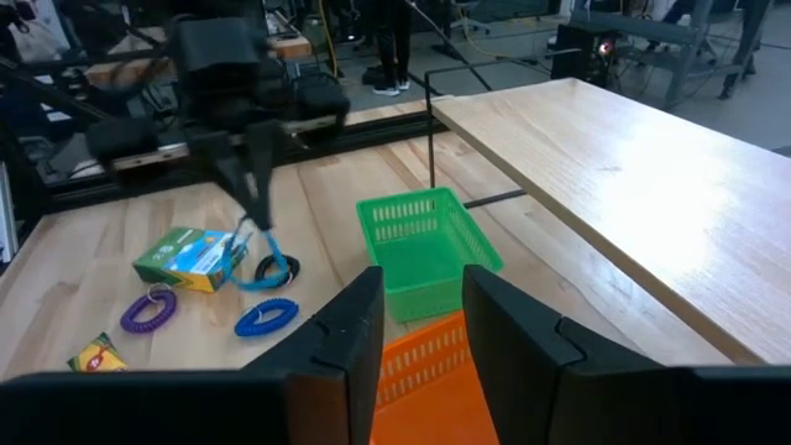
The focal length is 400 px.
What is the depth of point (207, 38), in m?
0.259
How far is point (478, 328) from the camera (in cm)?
9.2
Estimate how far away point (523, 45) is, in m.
4.255
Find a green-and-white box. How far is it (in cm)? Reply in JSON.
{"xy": [192, 258], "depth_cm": 43.9}
